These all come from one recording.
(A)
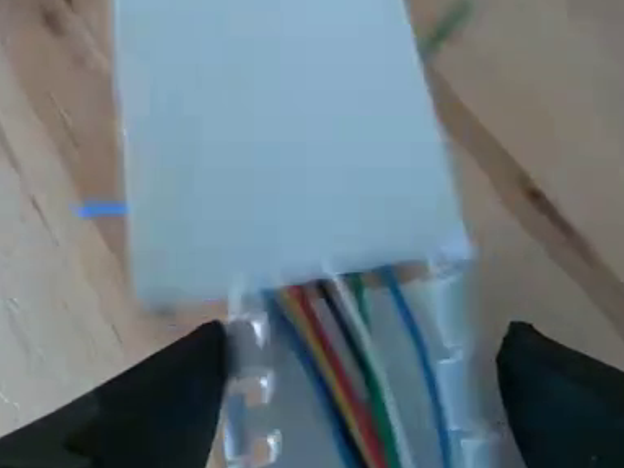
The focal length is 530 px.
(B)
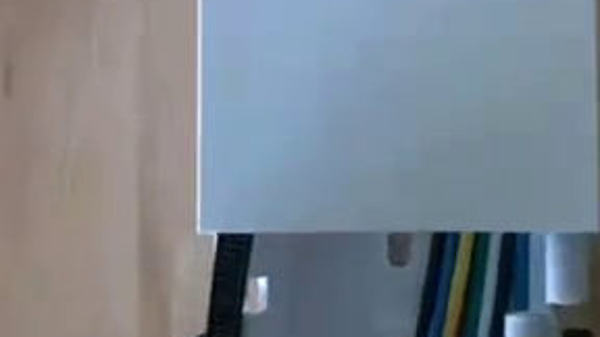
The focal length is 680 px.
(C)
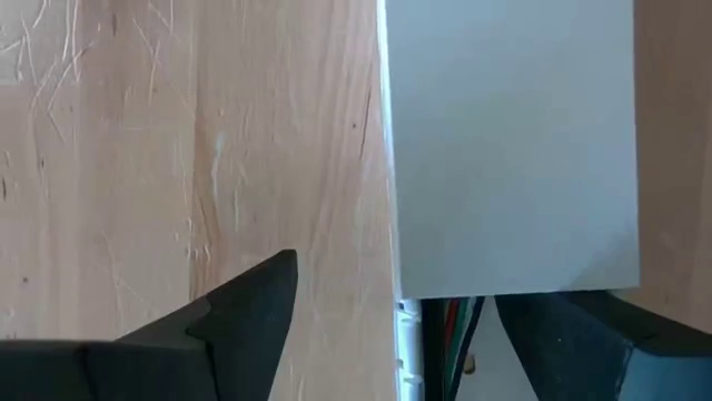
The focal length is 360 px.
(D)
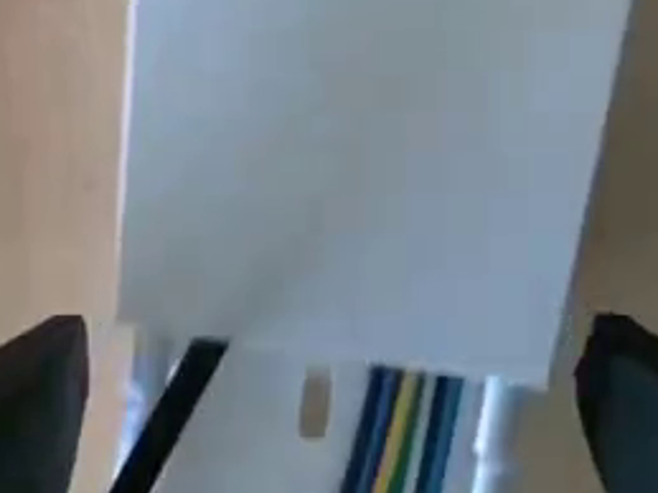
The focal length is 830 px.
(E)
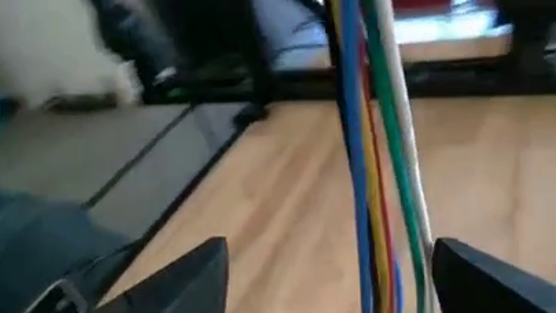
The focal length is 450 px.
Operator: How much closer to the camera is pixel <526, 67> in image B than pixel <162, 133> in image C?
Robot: 1.8 inches
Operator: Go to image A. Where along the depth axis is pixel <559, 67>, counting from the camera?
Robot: 6.0 inches
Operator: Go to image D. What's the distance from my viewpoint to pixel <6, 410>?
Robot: 3.1 inches
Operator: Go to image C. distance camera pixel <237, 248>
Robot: 5.2 inches
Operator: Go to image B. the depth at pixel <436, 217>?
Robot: 3.3 inches
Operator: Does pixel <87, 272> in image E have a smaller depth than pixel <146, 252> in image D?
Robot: nope
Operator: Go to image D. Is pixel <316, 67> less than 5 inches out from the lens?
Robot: yep
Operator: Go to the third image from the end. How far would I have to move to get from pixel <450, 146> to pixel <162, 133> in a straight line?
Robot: 4.2 inches
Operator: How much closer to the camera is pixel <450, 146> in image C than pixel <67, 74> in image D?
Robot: 2.4 inches
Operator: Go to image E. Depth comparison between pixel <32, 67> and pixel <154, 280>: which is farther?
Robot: pixel <32, 67>
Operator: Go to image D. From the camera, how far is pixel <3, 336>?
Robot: 6.1 inches
